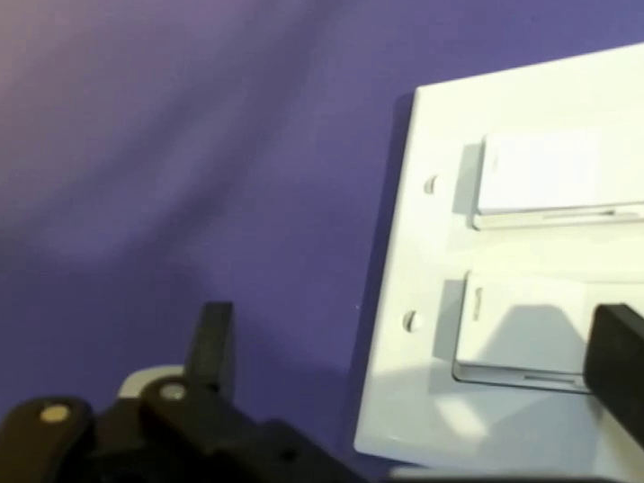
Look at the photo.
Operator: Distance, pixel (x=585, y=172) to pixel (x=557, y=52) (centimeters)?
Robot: Roughly 4.9 centimeters.
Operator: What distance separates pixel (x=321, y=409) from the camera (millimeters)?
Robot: Roughly 211 millimeters.
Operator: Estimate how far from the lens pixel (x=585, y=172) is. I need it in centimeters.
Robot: Roughly 18.8 centimeters.
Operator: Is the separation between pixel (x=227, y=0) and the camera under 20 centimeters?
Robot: No.
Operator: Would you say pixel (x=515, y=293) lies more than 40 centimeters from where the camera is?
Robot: No.
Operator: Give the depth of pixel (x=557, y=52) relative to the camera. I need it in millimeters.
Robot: Roughly 215 millimeters.
